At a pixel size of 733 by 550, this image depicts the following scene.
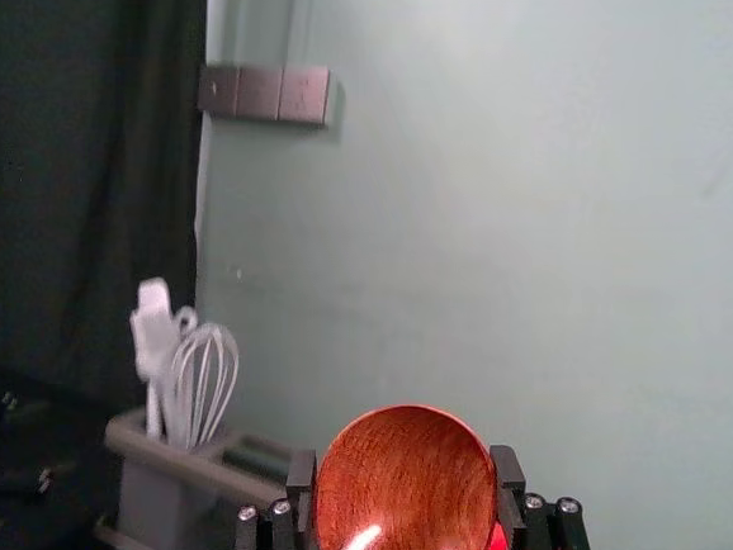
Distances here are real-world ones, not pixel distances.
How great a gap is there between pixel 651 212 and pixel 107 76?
34.48 inches

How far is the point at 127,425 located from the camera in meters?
0.359

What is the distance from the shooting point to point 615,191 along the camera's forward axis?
743 millimetres

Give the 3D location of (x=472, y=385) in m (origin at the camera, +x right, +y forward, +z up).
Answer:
(0.179, 0.838, -0.187)

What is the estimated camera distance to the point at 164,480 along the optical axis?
343mm

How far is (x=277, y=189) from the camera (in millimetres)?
931

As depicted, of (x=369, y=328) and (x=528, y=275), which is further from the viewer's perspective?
(x=369, y=328)

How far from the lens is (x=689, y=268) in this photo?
28.27 inches

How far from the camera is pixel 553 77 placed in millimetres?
757

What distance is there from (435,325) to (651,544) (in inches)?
18.83

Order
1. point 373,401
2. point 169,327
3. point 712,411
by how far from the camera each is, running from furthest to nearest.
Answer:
point 373,401, point 712,411, point 169,327

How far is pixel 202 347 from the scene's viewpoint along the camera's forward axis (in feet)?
1.232

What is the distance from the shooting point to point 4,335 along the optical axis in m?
0.791

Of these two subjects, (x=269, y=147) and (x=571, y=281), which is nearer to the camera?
(x=571, y=281)

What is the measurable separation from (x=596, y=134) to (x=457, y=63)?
244mm

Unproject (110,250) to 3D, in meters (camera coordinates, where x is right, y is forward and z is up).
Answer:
(-0.456, 0.889, 0.044)

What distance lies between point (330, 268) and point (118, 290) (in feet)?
1.277

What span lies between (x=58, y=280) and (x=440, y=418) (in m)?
0.860

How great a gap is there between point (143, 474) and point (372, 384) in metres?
0.579

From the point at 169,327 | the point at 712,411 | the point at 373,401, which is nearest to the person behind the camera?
the point at 169,327

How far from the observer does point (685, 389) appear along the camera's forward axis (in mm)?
732

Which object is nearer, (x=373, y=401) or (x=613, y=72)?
(x=613, y=72)

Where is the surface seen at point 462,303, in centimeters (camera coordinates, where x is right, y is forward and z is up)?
(16.0, 83.4, -4.8)
